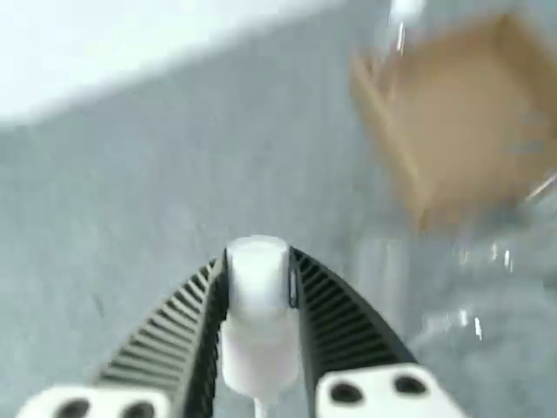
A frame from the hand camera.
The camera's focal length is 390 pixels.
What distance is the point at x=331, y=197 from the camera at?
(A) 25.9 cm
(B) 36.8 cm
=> B
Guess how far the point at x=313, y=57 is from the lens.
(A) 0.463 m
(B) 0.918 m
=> A
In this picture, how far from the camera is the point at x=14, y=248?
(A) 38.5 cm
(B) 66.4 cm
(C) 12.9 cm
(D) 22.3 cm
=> A
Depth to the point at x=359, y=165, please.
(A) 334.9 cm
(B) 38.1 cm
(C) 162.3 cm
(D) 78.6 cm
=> B
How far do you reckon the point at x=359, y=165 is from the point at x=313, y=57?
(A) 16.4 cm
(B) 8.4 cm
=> A
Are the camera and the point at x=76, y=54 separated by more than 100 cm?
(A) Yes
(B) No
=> B
